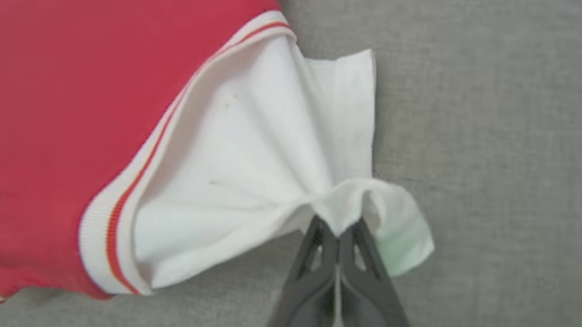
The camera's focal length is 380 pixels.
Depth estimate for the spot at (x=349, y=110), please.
6.6 inches or so.
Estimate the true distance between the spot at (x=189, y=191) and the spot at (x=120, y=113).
approx 3.0 inches
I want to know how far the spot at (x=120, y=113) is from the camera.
About 7.9 inches from the camera.
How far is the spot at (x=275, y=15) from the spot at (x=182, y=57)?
Roughly 2.1 inches in a straight line.
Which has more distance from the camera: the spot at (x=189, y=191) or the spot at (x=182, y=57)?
It's the spot at (x=182, y=57).
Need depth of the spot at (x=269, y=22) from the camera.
Maybe 7.4 inches.
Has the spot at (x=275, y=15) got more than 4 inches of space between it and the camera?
yes
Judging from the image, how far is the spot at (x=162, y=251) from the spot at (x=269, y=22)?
Close to 4.5 inches.
